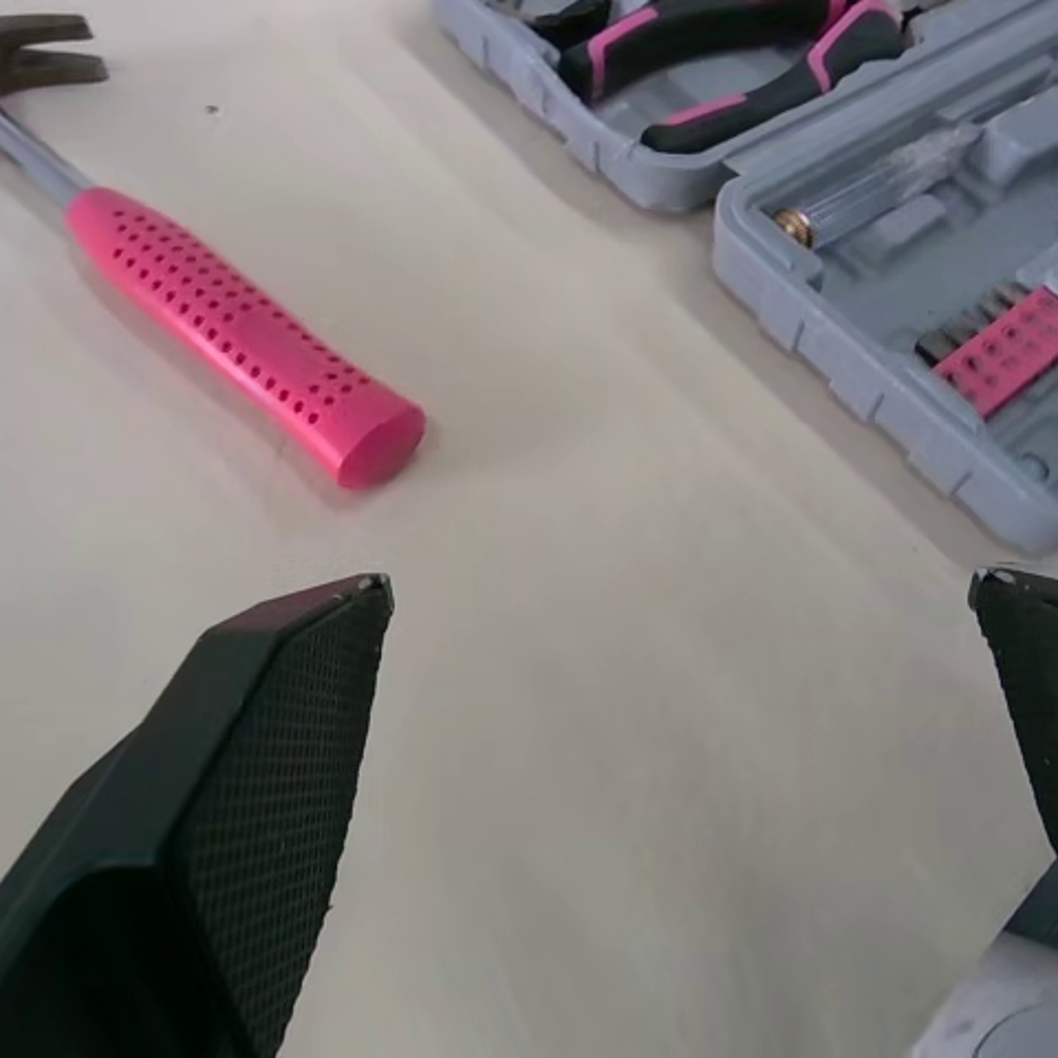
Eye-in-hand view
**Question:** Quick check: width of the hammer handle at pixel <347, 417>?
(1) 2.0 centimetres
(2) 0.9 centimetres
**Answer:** 1

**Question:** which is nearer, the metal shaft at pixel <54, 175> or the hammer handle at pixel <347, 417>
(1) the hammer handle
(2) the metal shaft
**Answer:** 1

